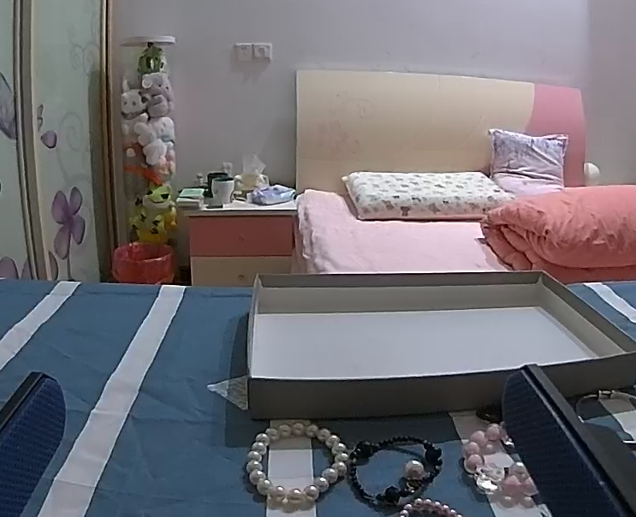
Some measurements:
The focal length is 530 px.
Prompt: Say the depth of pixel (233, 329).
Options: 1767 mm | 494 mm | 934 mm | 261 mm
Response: 494 mm

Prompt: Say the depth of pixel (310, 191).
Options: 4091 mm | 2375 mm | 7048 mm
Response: 2375 mm

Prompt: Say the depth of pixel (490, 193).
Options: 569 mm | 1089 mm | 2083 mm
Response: 2083 mm

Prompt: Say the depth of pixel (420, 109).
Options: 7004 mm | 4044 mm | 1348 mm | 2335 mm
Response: 2335 mm

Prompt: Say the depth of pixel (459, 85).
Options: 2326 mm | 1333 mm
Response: 2326 mm

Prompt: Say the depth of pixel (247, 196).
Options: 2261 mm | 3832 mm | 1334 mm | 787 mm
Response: 2261 mm

